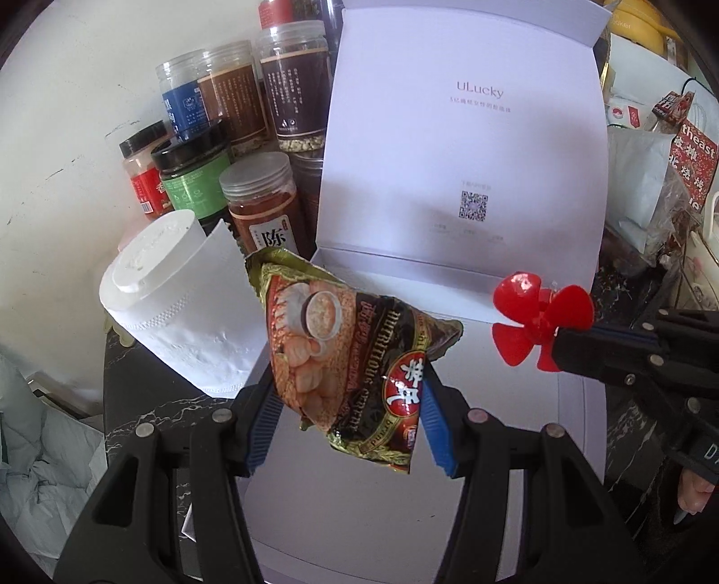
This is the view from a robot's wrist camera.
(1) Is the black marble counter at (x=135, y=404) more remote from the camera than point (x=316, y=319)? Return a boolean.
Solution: True
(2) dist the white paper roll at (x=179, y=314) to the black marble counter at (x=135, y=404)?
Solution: Approx. 6.9 inches
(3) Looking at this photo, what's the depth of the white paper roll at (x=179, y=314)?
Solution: Approx. 4.6 inches
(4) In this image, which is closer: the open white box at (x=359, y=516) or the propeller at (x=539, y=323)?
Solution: The propeller
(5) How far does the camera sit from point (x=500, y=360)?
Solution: Approx. 7.6 inches
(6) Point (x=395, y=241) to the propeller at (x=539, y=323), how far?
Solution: Approx. 4.6 inches
